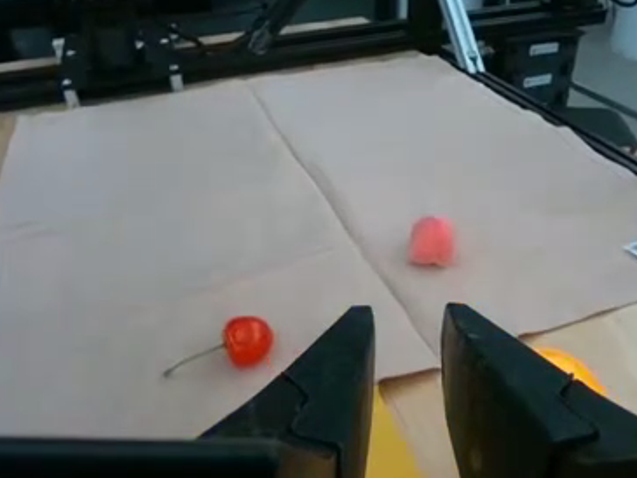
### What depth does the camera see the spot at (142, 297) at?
33.7cm

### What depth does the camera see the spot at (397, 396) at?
26.8cm

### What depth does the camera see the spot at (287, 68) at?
65.2cm

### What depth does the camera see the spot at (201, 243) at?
37.8cm

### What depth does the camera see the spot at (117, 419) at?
26.6cm

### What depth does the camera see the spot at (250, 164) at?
46.6cm

